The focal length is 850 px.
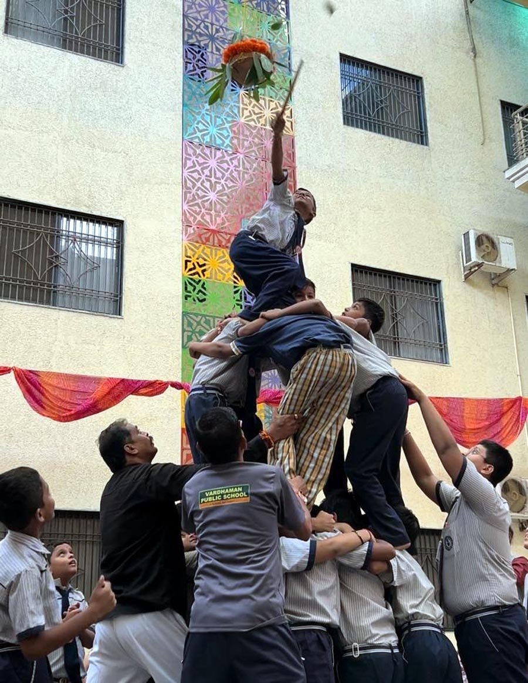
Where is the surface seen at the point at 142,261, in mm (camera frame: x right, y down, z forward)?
(-1498, -990, 10516)

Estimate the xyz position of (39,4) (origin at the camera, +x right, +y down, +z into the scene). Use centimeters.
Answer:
(-292, -437, 1102)

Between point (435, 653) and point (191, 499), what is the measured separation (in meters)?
1.43

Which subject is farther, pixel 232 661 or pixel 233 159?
pixel 233 159

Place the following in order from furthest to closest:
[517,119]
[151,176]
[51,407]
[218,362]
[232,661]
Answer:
[517,119], [151,176], [51,407], [218,362], [232,661]

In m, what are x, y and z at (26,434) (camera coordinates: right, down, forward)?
(-2.60, 1.02, 9.30)

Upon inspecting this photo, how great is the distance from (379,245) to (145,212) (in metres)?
3.48

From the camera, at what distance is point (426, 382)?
11.8 m

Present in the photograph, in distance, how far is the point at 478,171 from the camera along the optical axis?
13500 millimetres

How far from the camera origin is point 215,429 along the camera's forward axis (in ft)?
11.1

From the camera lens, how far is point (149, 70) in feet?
37.3

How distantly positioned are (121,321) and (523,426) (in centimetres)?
529

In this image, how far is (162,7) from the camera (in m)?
11.7

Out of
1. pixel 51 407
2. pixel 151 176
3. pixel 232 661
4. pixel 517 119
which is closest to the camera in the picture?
pixel 232 661

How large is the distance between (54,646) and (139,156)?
334 inches

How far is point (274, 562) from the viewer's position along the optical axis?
322cm

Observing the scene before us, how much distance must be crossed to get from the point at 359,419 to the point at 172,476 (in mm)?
1206

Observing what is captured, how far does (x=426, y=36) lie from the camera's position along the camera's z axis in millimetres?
13828

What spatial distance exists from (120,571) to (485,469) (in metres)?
2.12

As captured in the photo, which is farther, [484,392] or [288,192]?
[484,392]

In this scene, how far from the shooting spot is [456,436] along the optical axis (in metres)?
10.1

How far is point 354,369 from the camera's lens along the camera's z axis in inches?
167

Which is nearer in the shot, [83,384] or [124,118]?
[83,384]
